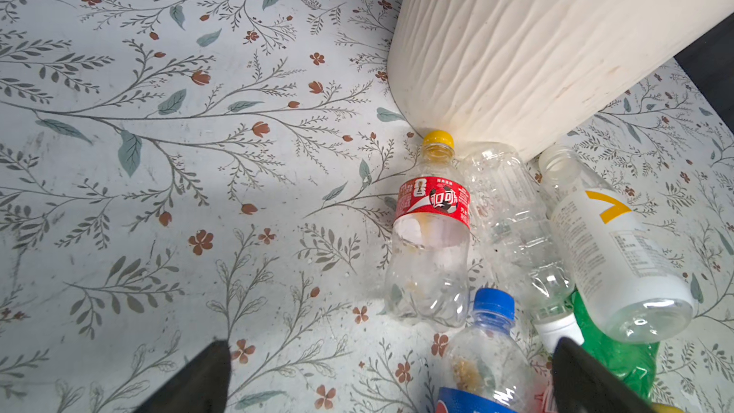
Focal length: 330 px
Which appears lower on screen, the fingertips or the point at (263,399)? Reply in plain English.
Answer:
In the camera image, the point at (263,399) appears lower than the fingertips.
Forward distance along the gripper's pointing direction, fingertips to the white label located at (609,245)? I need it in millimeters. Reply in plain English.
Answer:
The approach-axis offset between the TCP and the white label located at (609,245) is 135 mm.
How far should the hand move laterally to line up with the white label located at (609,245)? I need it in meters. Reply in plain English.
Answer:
To be in line with the white label located at (609,245), the fingertips should slide 0.170 m to the right.
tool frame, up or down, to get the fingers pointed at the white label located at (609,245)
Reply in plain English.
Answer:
To aim directly at the white label located at (609,245), the end effector must shift, in its own frame, down.
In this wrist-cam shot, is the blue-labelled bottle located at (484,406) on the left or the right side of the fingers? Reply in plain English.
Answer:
For alignment with the blue-labelled bottle located at (484,406), the direction of travel is right.
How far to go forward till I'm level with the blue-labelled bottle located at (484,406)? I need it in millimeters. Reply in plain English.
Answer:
To be level with the blue-labelled bottle located at (484,406), the gripper must still advance 53 mm.
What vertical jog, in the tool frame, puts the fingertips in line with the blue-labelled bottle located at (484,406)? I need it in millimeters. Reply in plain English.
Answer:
The up/down offset of the blue-labelled bottle located at (484,406) from the tool axis, in the tool frame, is 116 mm down.
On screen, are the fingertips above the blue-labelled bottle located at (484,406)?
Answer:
Yes.
